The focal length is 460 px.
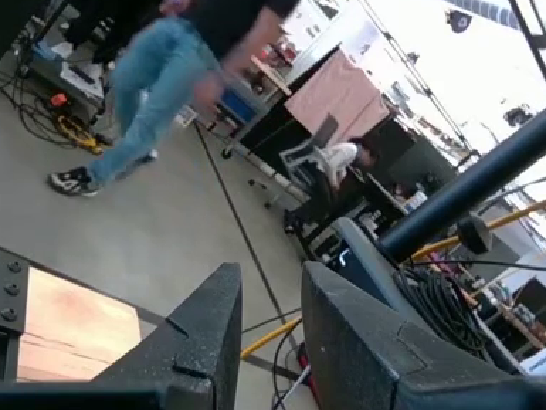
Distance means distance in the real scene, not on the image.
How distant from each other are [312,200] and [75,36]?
94.04 inches

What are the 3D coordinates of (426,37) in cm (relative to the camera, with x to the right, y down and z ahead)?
(141.8, -156.2, 440.8)

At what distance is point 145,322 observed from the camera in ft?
5.786

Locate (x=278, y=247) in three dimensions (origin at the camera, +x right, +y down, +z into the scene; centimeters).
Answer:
(3.7, 34.8, 376.6)

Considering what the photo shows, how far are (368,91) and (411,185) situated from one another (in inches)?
59.94

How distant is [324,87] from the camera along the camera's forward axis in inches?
196.10

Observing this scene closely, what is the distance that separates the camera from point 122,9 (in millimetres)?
2785

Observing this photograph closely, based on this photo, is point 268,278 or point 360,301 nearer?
point 360,301

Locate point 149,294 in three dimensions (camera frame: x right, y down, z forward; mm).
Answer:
(-535, 385, 1936)

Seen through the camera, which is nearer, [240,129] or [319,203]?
[319,203]

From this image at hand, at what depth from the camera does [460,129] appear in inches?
179.47

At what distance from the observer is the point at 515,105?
442.7 centimetres

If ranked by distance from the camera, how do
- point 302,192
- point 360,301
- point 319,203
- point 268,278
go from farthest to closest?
point 302,192, point 319,203, point 268,278, point 360,301

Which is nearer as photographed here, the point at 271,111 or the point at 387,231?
the point at 387,231

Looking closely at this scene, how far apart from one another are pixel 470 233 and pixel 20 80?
8.357ft

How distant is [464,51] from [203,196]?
111.93 inches

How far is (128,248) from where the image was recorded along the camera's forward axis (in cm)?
206.4

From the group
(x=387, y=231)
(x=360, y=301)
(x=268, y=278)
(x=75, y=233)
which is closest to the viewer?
(x=360, y=301)

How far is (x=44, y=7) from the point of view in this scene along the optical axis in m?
2.508

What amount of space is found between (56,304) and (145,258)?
1.879 meters

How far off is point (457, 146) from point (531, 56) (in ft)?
3.124

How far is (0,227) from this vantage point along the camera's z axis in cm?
153.0

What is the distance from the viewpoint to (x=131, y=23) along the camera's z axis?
283.0cm
